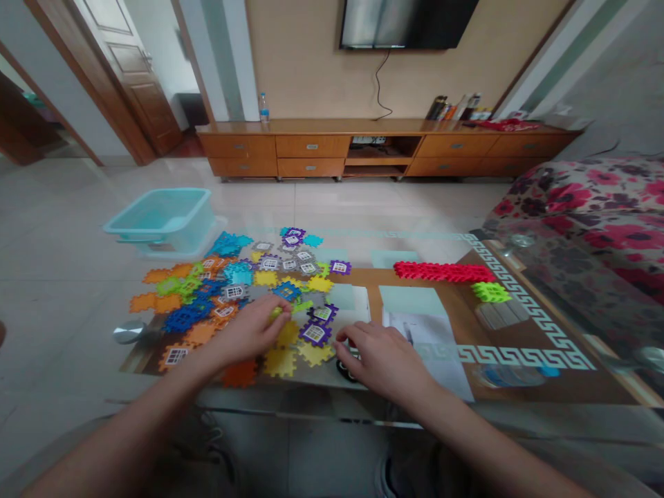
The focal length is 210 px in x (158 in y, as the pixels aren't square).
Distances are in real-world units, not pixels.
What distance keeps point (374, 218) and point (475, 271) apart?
1072mm

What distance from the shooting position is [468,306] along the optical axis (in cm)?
87.0

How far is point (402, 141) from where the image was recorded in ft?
6.288

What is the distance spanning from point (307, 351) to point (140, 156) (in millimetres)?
2694

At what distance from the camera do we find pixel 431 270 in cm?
54.4

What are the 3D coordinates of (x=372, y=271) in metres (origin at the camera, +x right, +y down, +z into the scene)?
(0.195, 0.154, 1.149)

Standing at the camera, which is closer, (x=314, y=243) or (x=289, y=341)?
(x=289, y=341)

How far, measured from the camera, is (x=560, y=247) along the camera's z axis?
94.9cm

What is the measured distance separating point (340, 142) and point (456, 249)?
1.177 meters

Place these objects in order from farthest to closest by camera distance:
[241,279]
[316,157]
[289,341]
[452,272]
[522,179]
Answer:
[316,157] → [522,179] → [452,272] → [241,279] → [289,341]

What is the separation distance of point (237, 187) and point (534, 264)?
2.074 metres

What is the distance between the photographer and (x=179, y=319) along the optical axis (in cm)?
37.5

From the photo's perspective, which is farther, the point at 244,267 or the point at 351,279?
the point at 351,279

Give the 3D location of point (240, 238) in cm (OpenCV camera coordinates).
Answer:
(-26.5, -4.1, 58.0)

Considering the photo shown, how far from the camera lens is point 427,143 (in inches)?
61.39

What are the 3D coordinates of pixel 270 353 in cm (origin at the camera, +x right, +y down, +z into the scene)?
(-10.7, 23.9, 35.8)

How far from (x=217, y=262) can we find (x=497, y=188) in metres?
2.351

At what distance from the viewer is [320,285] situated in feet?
1.558

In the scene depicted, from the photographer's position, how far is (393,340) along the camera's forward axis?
303 mm

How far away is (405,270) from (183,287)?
507mm

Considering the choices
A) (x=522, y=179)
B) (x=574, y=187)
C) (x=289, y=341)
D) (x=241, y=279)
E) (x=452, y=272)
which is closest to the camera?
(x=289, y=341)

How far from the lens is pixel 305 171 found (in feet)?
5.448

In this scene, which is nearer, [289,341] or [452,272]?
[289,341]
